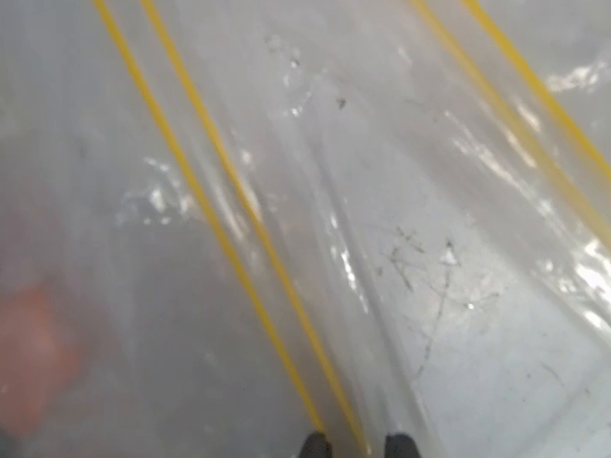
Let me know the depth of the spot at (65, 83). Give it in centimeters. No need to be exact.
8
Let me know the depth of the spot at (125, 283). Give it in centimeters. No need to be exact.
9
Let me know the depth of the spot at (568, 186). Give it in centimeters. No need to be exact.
9
